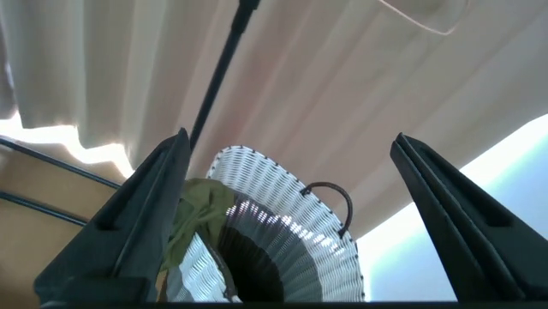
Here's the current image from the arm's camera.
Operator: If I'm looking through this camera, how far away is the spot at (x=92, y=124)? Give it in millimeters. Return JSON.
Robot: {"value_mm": 954}
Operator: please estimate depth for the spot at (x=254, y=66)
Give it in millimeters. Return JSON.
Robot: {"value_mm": 818}
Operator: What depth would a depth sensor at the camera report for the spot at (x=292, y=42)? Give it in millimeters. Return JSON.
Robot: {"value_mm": 767}
